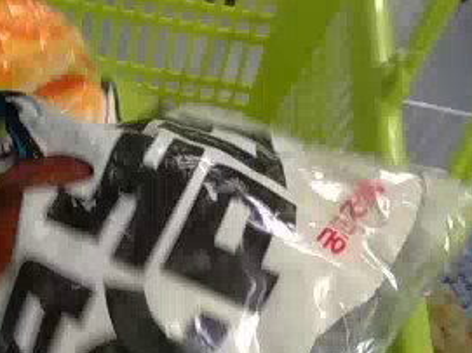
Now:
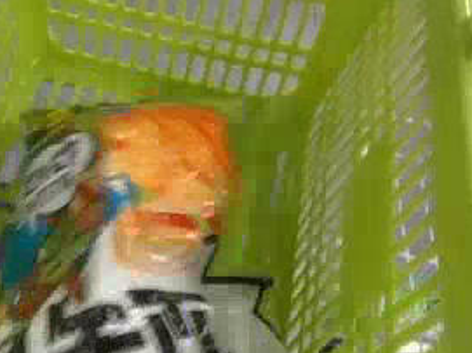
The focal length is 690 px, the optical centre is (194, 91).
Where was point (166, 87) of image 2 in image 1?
hidden
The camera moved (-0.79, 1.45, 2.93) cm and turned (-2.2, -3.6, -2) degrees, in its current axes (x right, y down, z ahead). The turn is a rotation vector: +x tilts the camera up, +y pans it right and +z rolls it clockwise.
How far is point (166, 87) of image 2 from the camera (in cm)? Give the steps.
In image 1: hidden, so can't triangulate
Depth: about 45.7 cm
